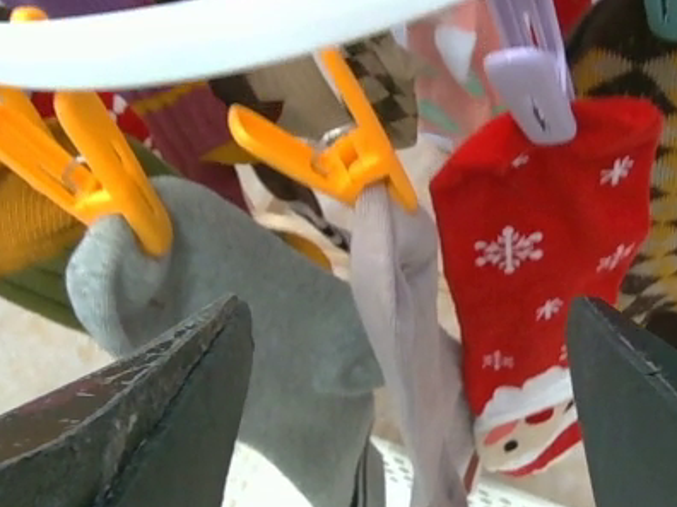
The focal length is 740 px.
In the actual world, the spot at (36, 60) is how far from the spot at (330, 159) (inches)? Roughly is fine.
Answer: I'd say 3 inches.
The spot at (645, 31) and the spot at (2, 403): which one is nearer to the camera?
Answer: The spot at (645, 31) is in front.
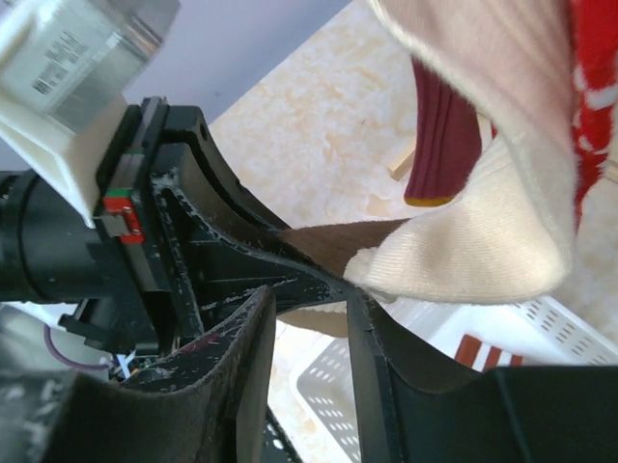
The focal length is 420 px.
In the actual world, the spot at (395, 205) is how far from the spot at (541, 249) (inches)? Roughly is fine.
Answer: I'd say 15 inches.
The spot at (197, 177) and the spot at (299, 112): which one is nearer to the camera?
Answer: The spot at (197, 177) is in front.
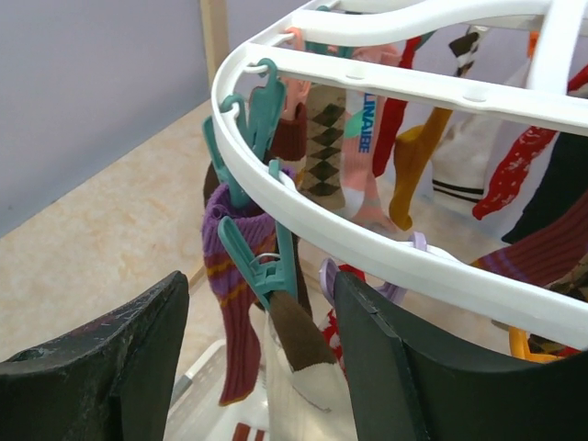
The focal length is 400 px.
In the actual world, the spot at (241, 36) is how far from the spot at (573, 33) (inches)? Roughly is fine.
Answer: I'd say 28 inches.
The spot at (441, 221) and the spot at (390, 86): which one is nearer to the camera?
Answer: The spot at (390, 86) is in front.
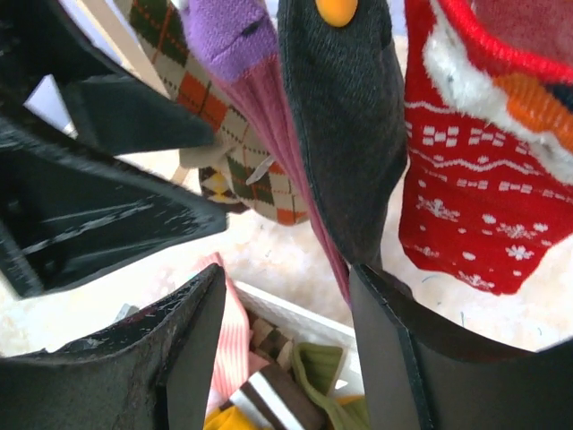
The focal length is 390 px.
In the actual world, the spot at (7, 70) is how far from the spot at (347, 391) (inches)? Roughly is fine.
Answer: I'd say 14 inches.
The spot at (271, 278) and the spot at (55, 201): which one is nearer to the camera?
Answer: The spot at (55, 201) is in front.
